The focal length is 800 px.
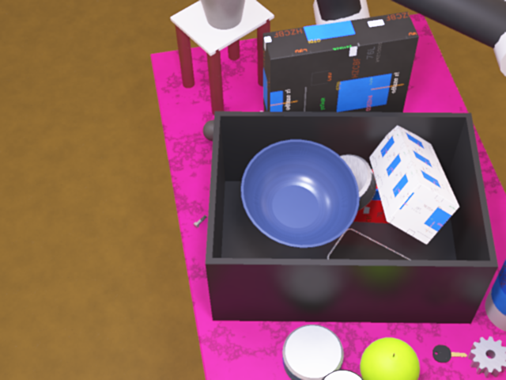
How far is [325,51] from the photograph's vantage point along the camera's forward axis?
1.113 meters

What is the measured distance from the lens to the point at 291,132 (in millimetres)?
1220

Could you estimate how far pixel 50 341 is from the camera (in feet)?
7.060

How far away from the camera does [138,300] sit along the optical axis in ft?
7.277

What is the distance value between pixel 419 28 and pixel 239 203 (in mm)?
524

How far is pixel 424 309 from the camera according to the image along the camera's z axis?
44.93 inches

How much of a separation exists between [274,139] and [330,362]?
0.348m

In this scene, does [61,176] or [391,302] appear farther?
[61,176]

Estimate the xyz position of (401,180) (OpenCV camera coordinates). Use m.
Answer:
(0.201, -0.013, 1.087)

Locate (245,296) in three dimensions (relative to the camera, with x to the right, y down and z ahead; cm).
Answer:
(-1.0, 14.8, 112.1)

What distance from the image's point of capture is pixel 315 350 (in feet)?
3.676

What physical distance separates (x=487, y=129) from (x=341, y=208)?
5.102ft

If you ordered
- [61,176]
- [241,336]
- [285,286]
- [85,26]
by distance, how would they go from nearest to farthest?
[285,286], [241,336], [61,176], [85,26]

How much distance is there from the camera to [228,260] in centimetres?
105.0

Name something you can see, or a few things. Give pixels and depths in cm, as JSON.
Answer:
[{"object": "gear", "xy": [485, 362], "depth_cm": 112.0}, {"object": "box", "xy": [412, 184], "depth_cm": 104.8}]

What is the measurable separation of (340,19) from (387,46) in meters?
0.179

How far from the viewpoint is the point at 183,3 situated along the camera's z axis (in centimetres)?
289.7

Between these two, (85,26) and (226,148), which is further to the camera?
(85,26)
